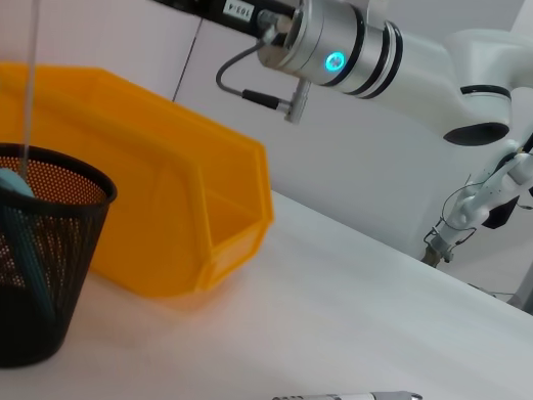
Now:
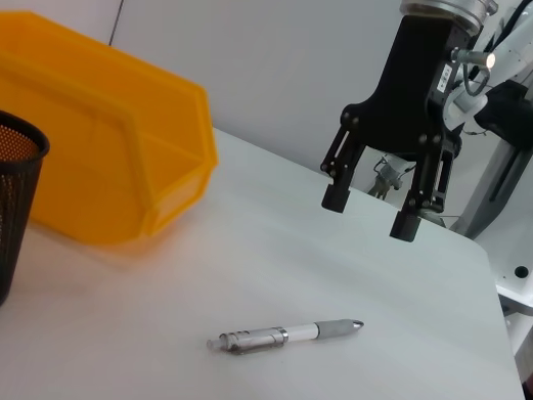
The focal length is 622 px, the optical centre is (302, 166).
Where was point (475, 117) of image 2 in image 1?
[530, 190]
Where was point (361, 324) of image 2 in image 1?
[420, 398]
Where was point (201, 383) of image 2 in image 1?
out of view
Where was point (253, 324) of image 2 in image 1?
[306, 390]
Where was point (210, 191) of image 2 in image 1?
[263, 250]
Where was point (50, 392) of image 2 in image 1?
out of view
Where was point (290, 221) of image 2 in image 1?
[343, 285]
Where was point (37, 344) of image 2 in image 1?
[89, 394]
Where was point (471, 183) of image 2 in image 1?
[524, 260]
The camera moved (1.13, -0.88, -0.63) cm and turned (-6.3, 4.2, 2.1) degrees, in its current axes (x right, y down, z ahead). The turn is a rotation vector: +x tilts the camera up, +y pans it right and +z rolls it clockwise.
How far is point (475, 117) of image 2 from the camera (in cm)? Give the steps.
In image 1: (530, 190)
Lens distortion: small
Corrected for the turn = (530, 190) rotated by (6.3, -4.2, -2.1) degrees = (479, 114)
Disparity in x = 479 - 475 = 4 px, too small to triangulate
Depth by eye ≈ 224.3 cm
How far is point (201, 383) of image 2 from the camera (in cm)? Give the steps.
In image 1: out of view, so can't triangulate
Depth by eye ≈ 39.2 cm
